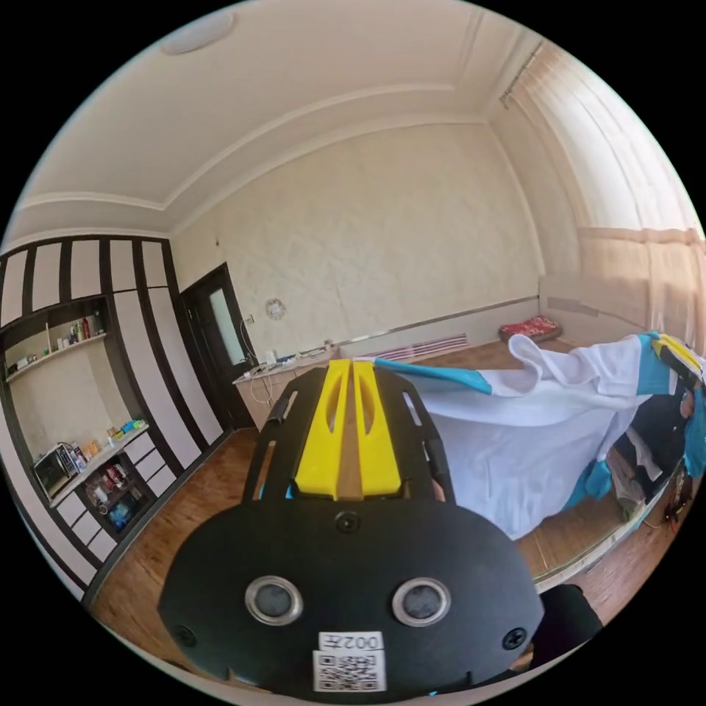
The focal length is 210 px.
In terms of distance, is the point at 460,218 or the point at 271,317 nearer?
the point at 460,218

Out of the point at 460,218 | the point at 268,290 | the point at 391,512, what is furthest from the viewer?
the point at 268,290

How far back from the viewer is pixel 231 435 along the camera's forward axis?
263.5 cm

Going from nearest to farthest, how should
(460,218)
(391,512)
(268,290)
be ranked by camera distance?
(391,512), (460,218), (268,290)

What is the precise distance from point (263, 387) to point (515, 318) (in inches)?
106.46

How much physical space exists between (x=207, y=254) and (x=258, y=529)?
302.0cm

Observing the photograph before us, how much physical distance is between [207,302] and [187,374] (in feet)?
3.239

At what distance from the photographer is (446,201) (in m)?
1.579

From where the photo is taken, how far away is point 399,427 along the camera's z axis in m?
0.079

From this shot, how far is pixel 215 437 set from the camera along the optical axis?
238.7 cm

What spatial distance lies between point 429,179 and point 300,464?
8.014ft

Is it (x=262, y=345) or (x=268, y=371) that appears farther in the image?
(x=262, y=345)

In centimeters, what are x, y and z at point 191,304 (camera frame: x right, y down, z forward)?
(-228.4, -75.4, 229.4)

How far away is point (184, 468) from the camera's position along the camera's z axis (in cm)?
174.0

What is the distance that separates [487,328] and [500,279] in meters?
0.527

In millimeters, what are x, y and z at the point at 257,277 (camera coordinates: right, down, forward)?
(-1090, -892, 2046)

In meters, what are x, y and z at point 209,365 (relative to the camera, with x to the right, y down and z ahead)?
(-2.060, 0.107, 2.509)

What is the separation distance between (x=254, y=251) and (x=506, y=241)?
106.10 inches

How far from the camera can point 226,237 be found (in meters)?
1.935

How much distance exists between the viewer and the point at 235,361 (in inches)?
95.97

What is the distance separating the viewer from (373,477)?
62 mm

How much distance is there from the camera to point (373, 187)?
1.631 metres

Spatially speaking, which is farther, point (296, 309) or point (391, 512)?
point (296, 309)
